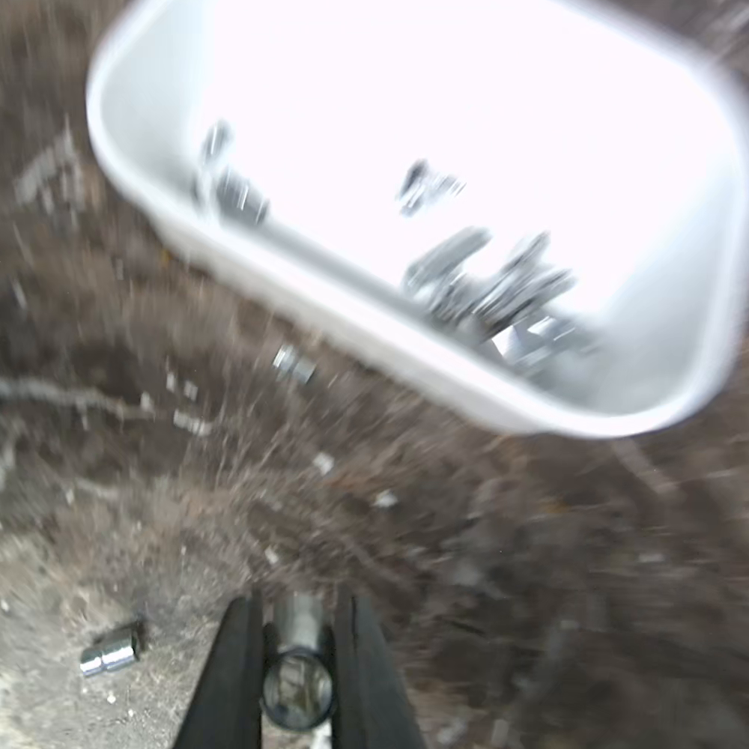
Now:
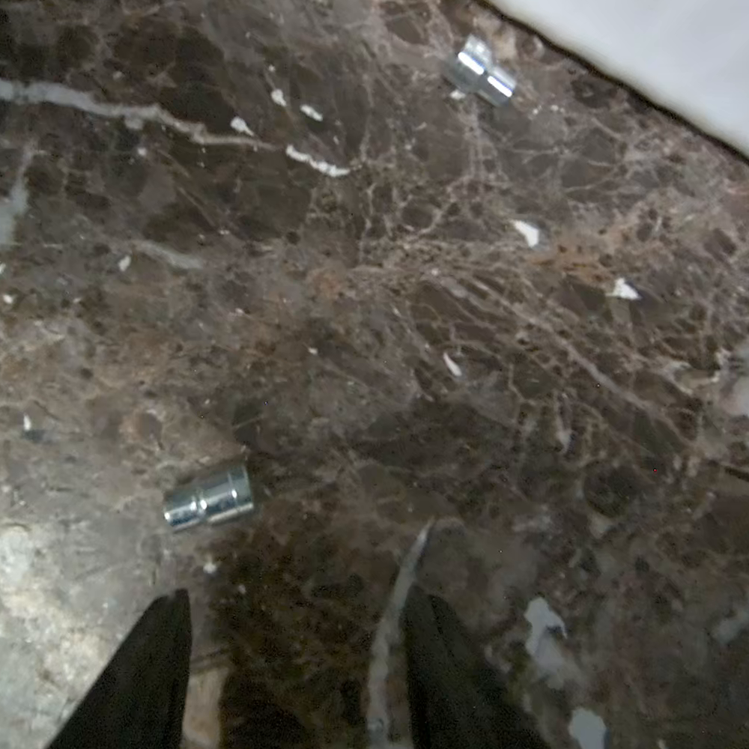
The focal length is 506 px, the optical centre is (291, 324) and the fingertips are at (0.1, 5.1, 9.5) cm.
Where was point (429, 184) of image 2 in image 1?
[262, 435]
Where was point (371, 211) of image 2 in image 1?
[224, 454]
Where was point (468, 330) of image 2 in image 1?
[283, 532]
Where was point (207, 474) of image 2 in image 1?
[111, 636]
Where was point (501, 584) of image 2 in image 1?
[296, 706]
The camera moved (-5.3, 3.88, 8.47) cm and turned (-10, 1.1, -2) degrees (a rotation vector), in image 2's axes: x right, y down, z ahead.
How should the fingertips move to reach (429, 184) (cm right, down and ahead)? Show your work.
In image 1: (262, 435)
Lens distortion: small
Corrected for the turn = (262, 435) rotated by (10, -1.1, 2) degrees = (251, 344)
Parallax in x = 251 - 429 = -178 px
Pixels from centre = 251 - 291 = -40 px
Depth = (focal length * move right - pixels from centre * move ahead) / parallax = (506 * (-5.3) - (-40) * 8.47) / (-178) = (-2681.8 - (-338.8)) / (-178) = -2343 / (-178) = 13.2 cm
Right of the camera ~ 3.6 cm
Down from the camera ~ -3.4 cm
From the fingertips = (right, down, depth) - fingertips = (3.6, -3.4, 13.2) - (0.1, 5.1, 9.5) = (3.5, -8.5, 3.7) cm
Between the fingers? no
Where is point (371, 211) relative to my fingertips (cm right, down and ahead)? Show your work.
In image 1: (224, 454)
Lens distortion: small
Corrected for the turn = (224, 454) rotated by (10, -1.1, 2) degrees = (213, 361)
Parallax in x = 213 - 371 = -158 px
Pixels from centre = 213 - 291 = -78 px
Depth = (focal length * move right - pixels from centre * move ahead) / parallax = (506 * (-5.3) - (-78) * 8.47) / (-158) = (-2681.8 - (-660.66)) / (-158) = -2021.14 / (-158) = 12.8 cm
Right of the camera ~ 2.0 cm
Down from the camera ~ -2.7 cm
From the fingertips = (right, down, depth) - fingertips = (2.0, -2.7, 12.8) - (0.1, 5.1, 9.5) = (1.9, -7.8, 3.3) cm
Between the fingers? no
